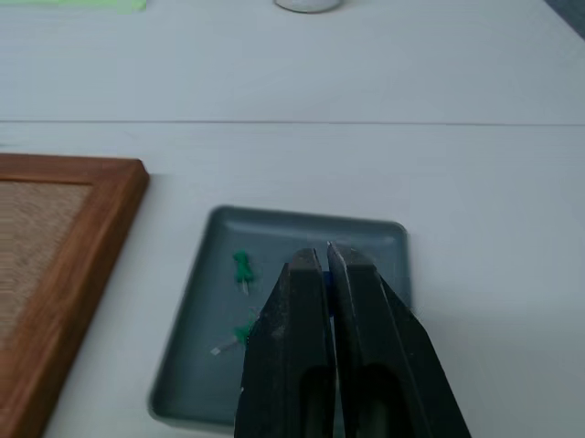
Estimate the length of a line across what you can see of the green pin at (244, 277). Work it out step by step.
Actual size ≈ 2.2 cm
Edge pixels: (241, 250), (247, 295)
Size in pixels = √((247 - 241)² + (295 - 250)²) = 45 px
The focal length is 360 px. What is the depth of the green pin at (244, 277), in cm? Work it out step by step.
Depth = focal length × actual size / size in pixels = 360 × 2.2 / 45 = 17.6 cm
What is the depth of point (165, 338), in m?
0.155
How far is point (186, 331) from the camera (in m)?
0.153
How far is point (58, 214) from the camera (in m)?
0.176
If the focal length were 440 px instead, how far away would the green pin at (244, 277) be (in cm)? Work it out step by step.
Depth = focal length × actual size / size in pixels = 440 × 2.2 / 45 = 21.5 cm
